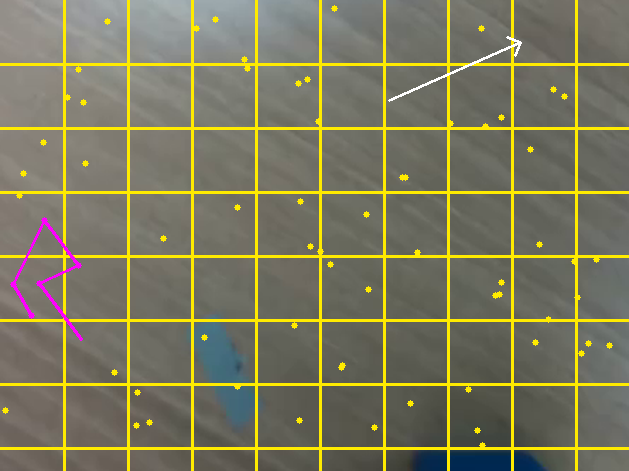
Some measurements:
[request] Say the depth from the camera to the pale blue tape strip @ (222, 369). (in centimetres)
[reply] 18.4
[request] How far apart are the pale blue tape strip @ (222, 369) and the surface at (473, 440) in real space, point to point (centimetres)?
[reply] 5.7
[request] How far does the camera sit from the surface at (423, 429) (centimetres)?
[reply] 18.6
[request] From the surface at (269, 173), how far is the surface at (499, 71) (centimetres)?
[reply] 5.3
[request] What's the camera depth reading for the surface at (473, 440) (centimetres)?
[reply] 18.6
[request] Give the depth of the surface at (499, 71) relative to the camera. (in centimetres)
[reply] 18.3
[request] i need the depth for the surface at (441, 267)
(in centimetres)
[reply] 18.4
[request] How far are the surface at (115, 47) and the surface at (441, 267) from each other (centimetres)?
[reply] 8.2
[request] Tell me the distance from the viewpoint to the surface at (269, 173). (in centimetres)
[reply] 18.2
